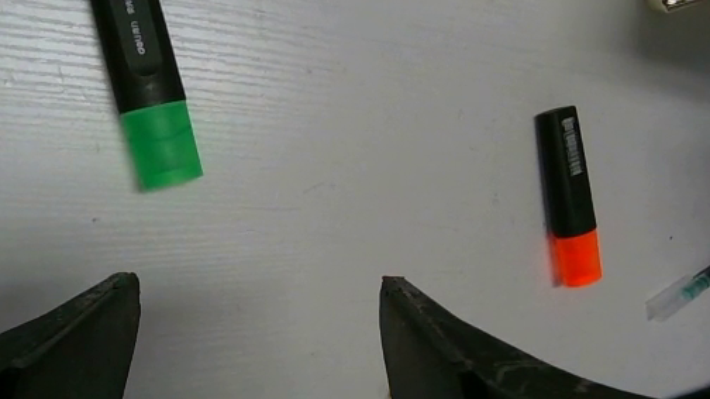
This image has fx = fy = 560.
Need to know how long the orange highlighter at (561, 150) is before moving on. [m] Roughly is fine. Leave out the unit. 0.10
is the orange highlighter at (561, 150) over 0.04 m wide No
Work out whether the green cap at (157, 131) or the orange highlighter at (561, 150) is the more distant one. orange highlighter
